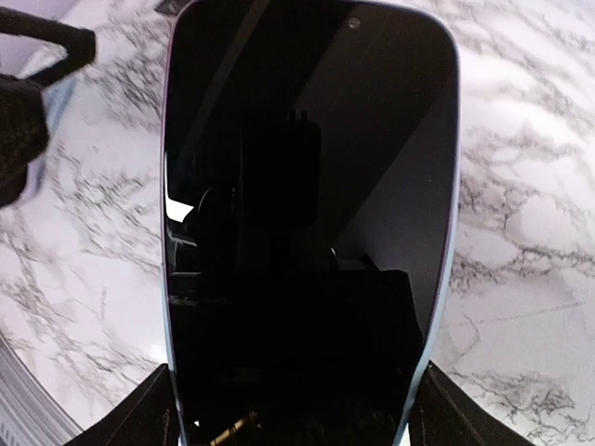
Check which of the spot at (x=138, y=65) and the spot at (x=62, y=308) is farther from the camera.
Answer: The spot at (x=138, y=65)
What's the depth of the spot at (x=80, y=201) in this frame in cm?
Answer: About 26 cm
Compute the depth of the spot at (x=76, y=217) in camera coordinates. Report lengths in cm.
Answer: About 26 cm
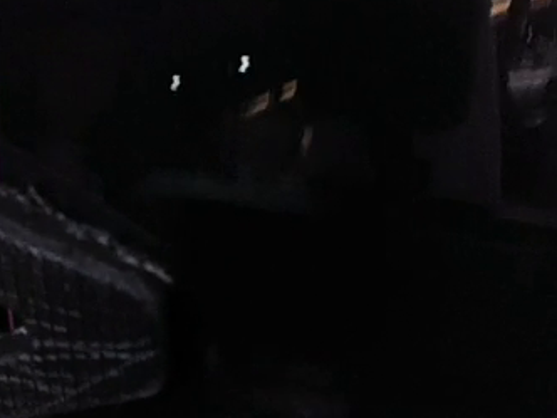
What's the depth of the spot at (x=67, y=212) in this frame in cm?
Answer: About 6 cm
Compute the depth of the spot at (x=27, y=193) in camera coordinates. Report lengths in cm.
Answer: About 6 cm
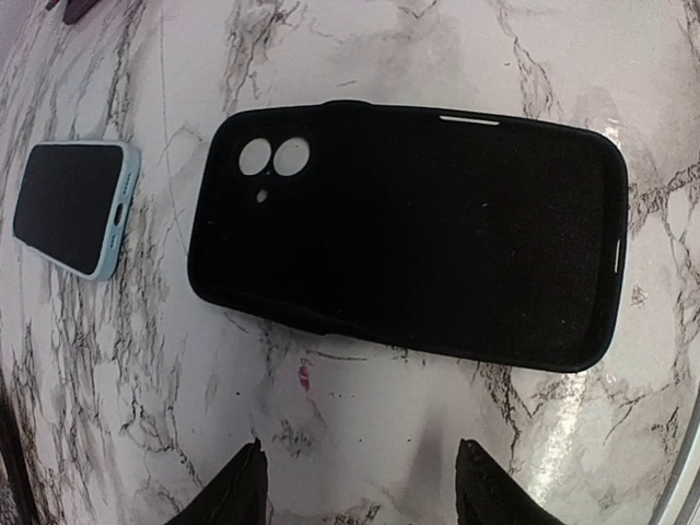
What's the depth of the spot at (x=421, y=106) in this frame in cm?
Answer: About 12 cm
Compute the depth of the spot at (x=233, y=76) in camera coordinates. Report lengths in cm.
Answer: About 15 cm
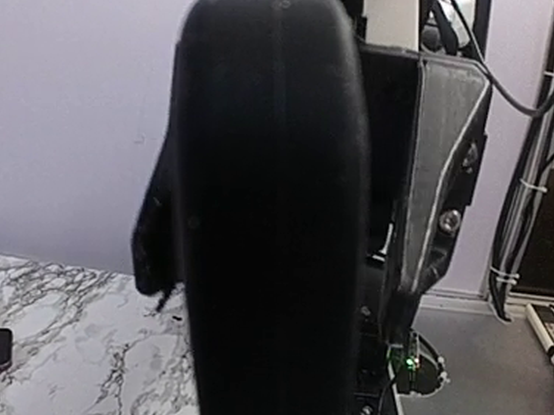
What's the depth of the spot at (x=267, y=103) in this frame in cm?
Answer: About 4 cm
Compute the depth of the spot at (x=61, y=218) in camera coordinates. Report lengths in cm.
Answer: About 74 cm
